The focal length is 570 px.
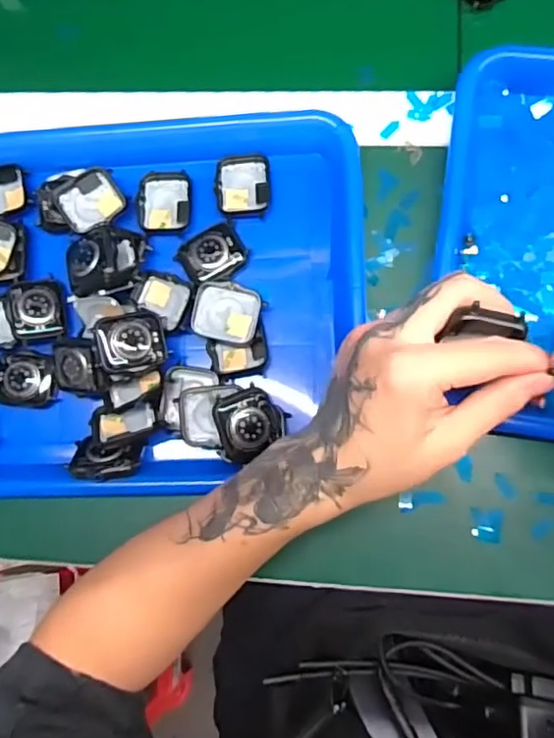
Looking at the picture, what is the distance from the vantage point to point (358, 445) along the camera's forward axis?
0.27 meters

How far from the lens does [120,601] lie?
0.33 meters

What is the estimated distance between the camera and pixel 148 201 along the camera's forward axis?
1.321ft

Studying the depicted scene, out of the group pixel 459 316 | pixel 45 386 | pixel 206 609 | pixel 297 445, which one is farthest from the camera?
pixel 45 386

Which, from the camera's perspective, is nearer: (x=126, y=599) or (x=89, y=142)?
(x=126, y=599)

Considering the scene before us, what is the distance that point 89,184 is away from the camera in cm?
40.1

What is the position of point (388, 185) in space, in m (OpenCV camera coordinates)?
(0.078, -0.127, 0.399)

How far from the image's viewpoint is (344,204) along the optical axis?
374 mm

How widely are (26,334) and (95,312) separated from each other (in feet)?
0.19

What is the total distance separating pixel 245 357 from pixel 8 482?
0.20m

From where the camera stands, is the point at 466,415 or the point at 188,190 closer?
the point at 466,415

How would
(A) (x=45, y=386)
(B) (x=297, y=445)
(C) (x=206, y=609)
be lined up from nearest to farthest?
(B) (x=297, y=445)
(C) (x=206, y=609)
(A) (x=45, y=386)

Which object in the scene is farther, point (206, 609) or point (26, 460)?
point (26, 460)

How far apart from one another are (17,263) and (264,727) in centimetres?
40.6

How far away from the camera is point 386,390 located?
0.820ft

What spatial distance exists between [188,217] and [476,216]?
0.20m

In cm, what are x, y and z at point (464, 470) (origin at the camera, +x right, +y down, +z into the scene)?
(12.1, 6.6, 37.1)

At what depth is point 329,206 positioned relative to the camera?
39.1cm

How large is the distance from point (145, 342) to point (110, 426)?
0.205 feet

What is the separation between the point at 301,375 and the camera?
394 millimetres

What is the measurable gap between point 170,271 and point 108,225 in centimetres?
5.3

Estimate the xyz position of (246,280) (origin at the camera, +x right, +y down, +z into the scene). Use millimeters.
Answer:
(-21, -61, 391)

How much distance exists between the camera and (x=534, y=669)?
42.2 cm
